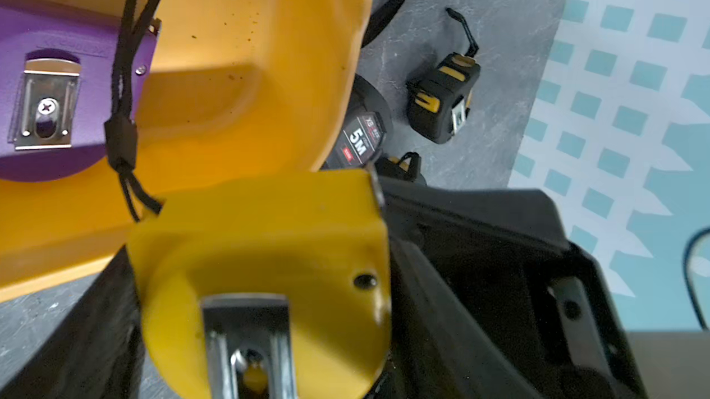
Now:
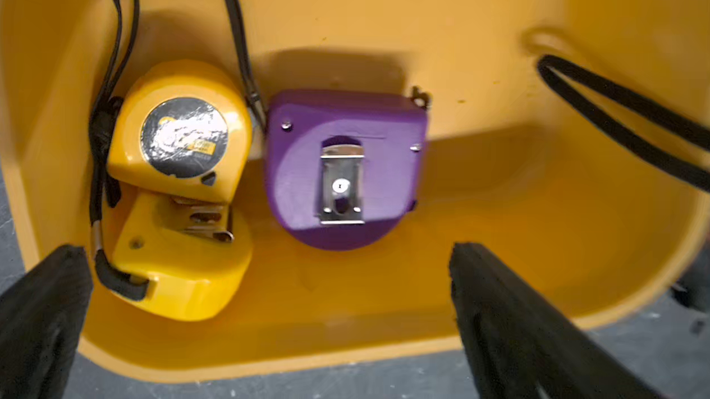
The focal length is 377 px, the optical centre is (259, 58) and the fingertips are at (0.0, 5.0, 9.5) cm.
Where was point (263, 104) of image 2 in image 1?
out of view
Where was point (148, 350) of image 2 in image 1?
out of view
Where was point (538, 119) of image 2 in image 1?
[254, 61]
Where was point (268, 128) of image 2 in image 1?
out of view
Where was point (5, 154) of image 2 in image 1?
out of view
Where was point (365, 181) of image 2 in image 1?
[79, 102]
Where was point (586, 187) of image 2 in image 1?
[277, 117]
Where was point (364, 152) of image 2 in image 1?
[81, 70]
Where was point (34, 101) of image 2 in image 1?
out of view
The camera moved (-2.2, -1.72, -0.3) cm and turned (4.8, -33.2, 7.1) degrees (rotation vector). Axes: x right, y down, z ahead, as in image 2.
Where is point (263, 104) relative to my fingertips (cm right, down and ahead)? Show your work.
Match in image 1: out of view, so can't triangulate
Depth by eye ≈ 19.0 cm
Right of the camera = (x − centre x) × depth ÷ focal length = (263 − 259) × 19.0 ÷ 377 = 0.2 cm
Down from the camera = (y − centre y) × depth ÷ focal length = (104 − 58) × 19.0 ÷ 377 = 2.3 cm
From the fingertips = (right, down, depth) − fingertips = (0.2, 2.3, 19.0) − (0.0, 5.0, 9.5) = (0.2, -2.7, 9.5) cm
Between the fingers? no
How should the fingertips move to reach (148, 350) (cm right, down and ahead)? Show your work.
Match in image 1: out of view, so can't triangulate
Depth by eye ≈ 13.9 cm
Right of the camera ≈ -4.1 cm
Down from the camera ≈ 10.1 cm
From the fingertips = (right, down, depth) − fingertips = (-4.1, 10.1, 13.9) − (0.0, 5.0, 9.5) = (-4.1, 5.1, 4.4) cm
Between the fingers? no
